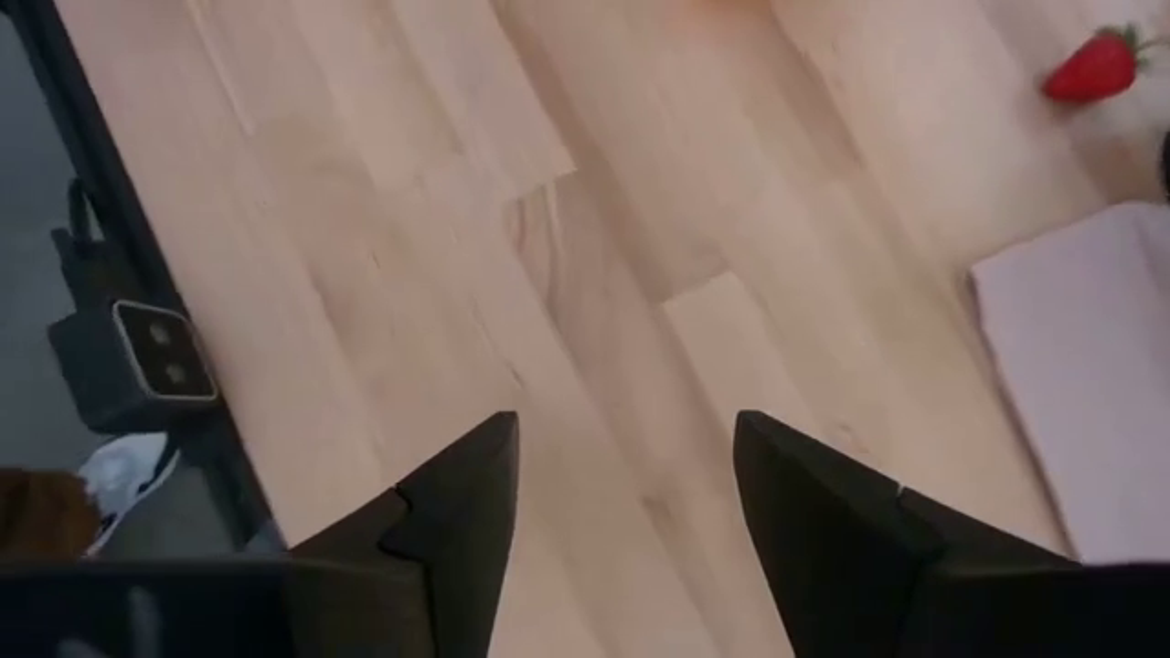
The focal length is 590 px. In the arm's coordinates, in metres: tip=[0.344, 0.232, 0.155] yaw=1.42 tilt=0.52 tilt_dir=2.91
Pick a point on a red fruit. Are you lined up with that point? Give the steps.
Red fruit: at (1094, 74)
Going straight down, the gripper lands at: (590, 430)
Gap right in the picture ~ 0.263 m
Gap up in the picture ~ 0.183 m
Picture right, in the arm's axes = (cos(yaw), sin(yaw)) = (cos(1.42), sin(1.42)) = (0.150, 0.989)
Picture up, in the arm's axes = (-sin(yaw), cos(yaw)) = (-0.989, 0.150)
Move = gap right * picture right + gap up * picture up = 0.263 * (0.150, 0.989) + 0.183 * (-0.989, 0.150) = (-0.142, 0.288) m
New position = tip + move = (0.344, 0.232) + (-0.142, 0.288) = (0.202, 0.520) m
Distance to move = sqrt((-0.142)**2 + 0.288**2) = 0.321 m
Lined up (within 0.02 m)? 0.321 >= 0.02, so no
